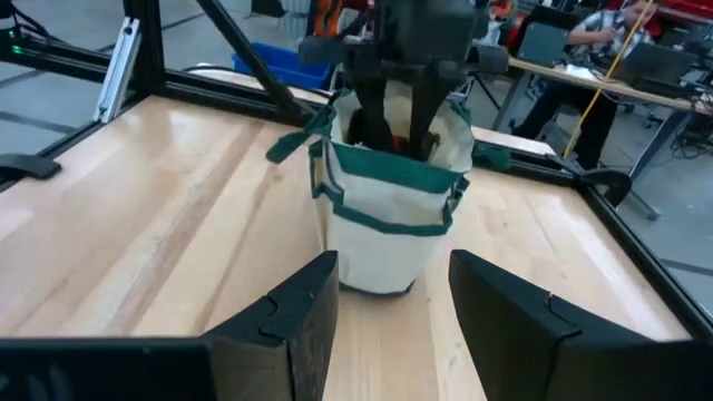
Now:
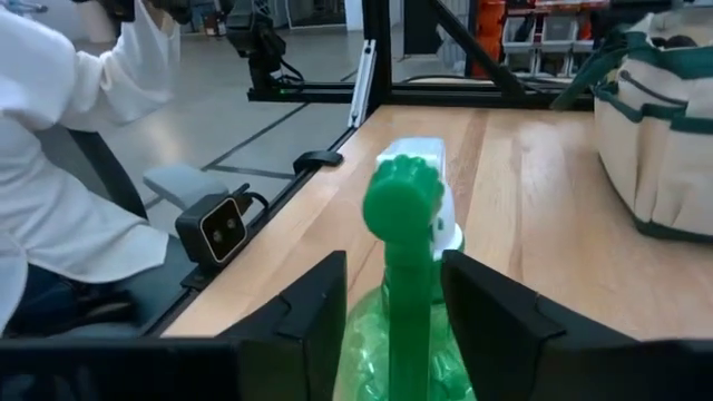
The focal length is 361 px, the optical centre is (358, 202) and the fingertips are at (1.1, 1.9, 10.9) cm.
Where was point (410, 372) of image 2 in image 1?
out of view
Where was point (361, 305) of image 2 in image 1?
out of view
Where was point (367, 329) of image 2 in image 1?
out of view
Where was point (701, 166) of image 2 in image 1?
[354, 245]
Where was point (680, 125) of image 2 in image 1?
[338, 210]
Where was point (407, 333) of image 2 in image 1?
out of view
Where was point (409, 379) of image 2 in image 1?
out of view
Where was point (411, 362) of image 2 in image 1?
out of view
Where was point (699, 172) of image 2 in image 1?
[353, 249]
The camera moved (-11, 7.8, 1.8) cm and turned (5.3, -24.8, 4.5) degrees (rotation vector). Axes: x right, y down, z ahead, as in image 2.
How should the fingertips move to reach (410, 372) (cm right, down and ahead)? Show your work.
In image 1: out of view, so can't triangulate
Depth: about 9.3 cm
Right of the camera = (x - centre x) * depth / focal length = (410 - 358) * 9.3 / 361 = 1.3 cm
Down from the camera = (y - centre y) * depth / focal length = (372 - 202) * 9.3 / 361 = 4.4 cm
From the fingertips = (right, down, depth) - fingertips = (1.3, 4.4, 9.3) - (1.1, 1.9, 10.9) = (0.2, 2.5, -1.6) cm
Between the fingers? no
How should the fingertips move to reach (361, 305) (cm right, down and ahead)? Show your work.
In image 1: out of view, so can't triangulate
Depth: about 18.0 cm
Right of the camera = (x - centre x) * depth / focal length = (361 - 358) * 18.0 / 361 = 0.1 cm
Down from the camera = (y - centre y) * depth / focal length = (305 - 202) * 18.0 / 361 = 5.1 cm
From the fingertips = (right, down, depth) - fingertips = (0.1, 5.1, 18.0) - (1.1, 1.9, 10.9) = (-1.0, 3.2, 7.1) cm
Between the fingers? no
